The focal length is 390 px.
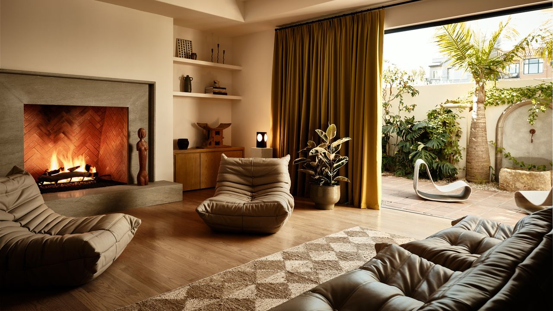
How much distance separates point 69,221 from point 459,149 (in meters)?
6.55

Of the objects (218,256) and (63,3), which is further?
(63,3)

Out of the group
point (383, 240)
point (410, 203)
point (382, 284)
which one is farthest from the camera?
point (410, 203)

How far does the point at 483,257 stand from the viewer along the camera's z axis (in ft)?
4.72

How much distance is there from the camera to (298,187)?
18.7 feet

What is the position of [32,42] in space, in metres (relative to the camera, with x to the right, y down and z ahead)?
(-2.65, -1.23, 4.19)

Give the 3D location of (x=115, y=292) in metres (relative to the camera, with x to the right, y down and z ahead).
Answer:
(-1.03, 0.87, 2.46)

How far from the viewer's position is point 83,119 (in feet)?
16.9

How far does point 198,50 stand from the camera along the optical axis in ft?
20.6

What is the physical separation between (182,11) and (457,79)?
5.85m

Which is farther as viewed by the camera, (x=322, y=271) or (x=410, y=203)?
(x=410, y=203)

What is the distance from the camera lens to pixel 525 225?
1549mm

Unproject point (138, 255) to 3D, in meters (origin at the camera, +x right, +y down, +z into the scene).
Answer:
(-1.12, 0.81, 3.13)

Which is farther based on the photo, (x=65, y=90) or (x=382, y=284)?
(x=65, y=90)

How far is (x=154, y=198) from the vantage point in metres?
4.98

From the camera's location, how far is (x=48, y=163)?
4.89 m

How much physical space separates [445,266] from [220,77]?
5.32 m

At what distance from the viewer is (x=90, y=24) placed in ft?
15.1

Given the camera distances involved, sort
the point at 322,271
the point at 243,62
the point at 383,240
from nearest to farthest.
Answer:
the point at 322,271, the point at 383,240, the point at 243,62

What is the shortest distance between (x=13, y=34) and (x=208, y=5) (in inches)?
90.1

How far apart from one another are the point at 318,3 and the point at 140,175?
313 centimetres

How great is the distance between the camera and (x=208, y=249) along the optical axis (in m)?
3.28

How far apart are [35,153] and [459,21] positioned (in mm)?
5292
